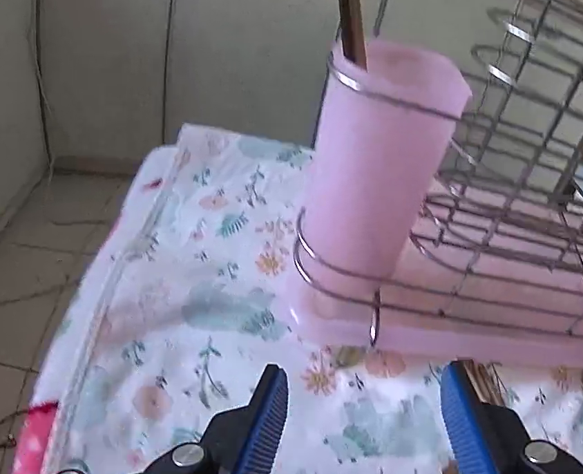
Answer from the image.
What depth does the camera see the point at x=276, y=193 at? Roughly 34.7 cm
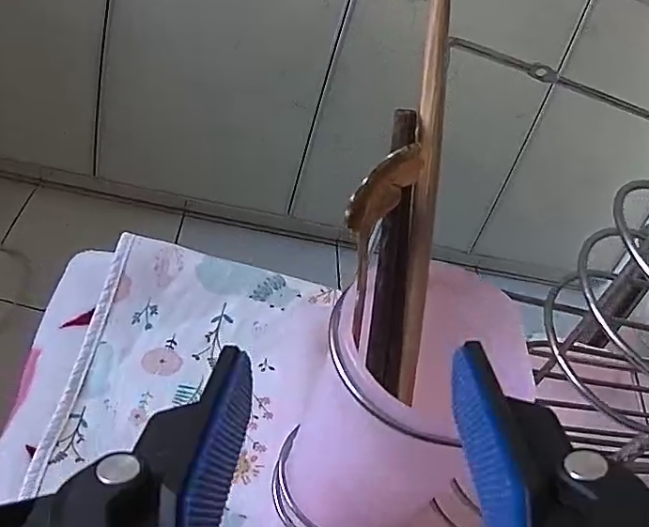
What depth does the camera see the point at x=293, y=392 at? Roughly 32.4 cm
